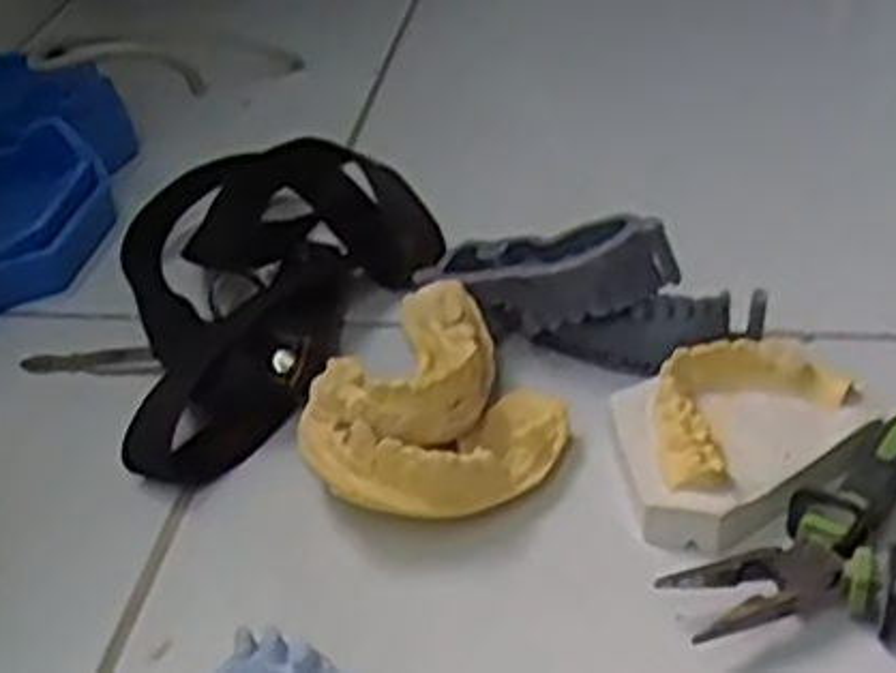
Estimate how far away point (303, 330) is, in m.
0.402
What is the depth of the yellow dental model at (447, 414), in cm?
34.5
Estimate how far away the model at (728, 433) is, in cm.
33.1
